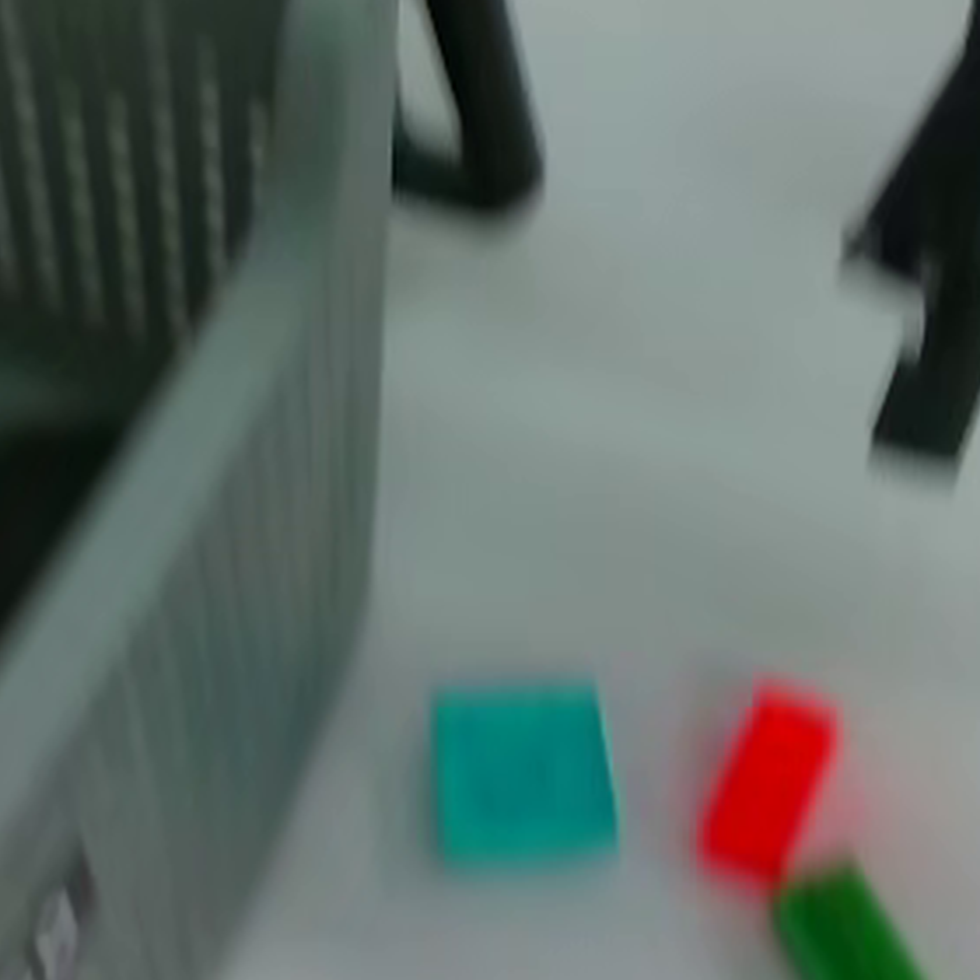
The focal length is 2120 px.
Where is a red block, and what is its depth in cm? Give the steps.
Location: (768, 782)
Edge pixels: (732, 872), (804, 697)
Span in the image = sqrt((804 - 732)**2 + (872 - 697)**2) = 189 px
Real span ~ 3.4 cm
Depth = focal length * real span / span in the image = 2120 * 3.4 / 189 = 38.1 cm
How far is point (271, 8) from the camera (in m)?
0.351
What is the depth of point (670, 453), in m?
0.446
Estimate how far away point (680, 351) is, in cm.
46.5
